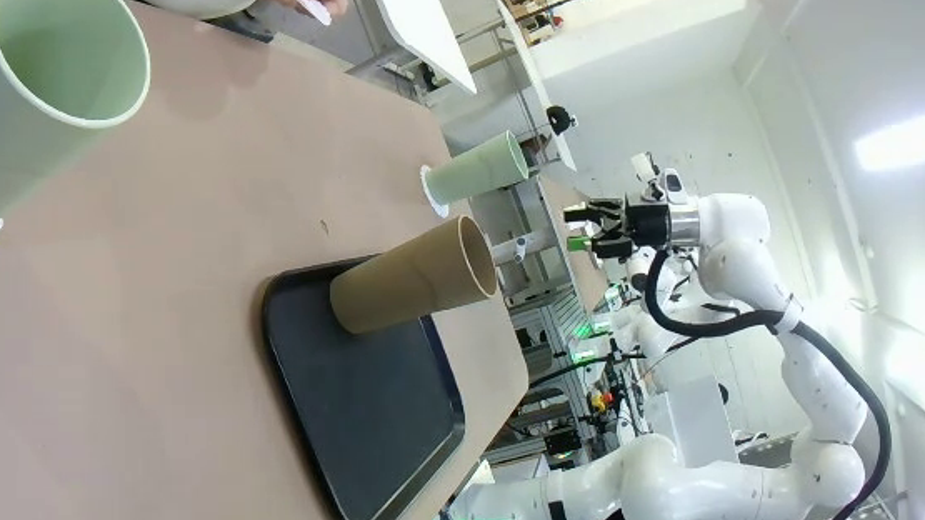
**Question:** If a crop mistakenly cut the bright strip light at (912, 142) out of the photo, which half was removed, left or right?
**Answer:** Right

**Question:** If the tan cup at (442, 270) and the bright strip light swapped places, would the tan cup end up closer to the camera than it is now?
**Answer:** No

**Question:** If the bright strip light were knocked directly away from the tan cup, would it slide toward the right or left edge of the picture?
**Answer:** Right

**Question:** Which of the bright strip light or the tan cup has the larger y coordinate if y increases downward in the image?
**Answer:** The tan cup

